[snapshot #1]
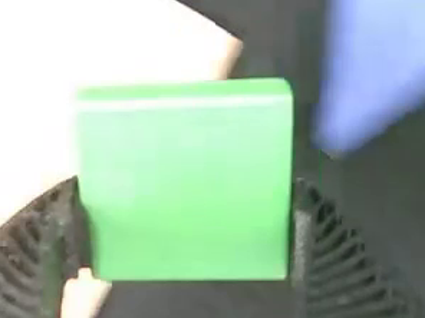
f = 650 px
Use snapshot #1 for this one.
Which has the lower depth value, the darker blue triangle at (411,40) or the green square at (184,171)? green square
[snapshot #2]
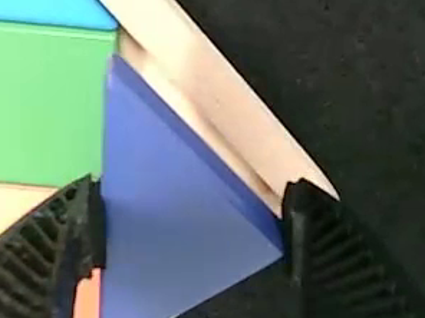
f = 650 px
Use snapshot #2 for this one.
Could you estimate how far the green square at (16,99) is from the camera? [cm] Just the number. 13.8
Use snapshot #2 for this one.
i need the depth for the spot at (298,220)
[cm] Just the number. 12.0
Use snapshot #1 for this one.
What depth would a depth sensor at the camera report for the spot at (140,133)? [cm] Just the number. 11.9
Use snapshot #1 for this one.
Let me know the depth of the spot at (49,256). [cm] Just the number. 10.6
